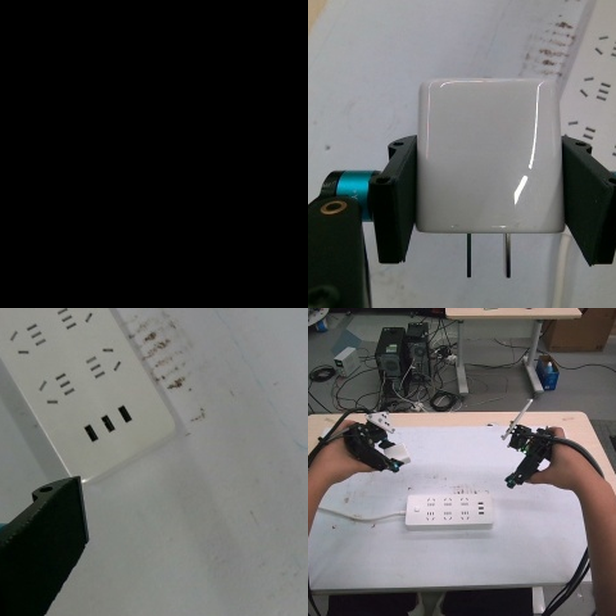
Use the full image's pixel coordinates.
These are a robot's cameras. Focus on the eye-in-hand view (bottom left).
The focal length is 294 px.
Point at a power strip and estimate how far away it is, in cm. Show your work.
Location: (74, 382)
Opposite edges: (24, 399), (127, 338)
Apparent size = √((127 - 24)² + (399 - 338)²) = 120 px
Real size ≈ 8.7 cm
Distance = focal length × real size / apparent size = 294 × 8.7 / 120 = 21.3 cm
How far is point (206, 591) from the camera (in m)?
0.24
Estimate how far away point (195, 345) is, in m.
0.25
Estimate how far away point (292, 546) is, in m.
0.25
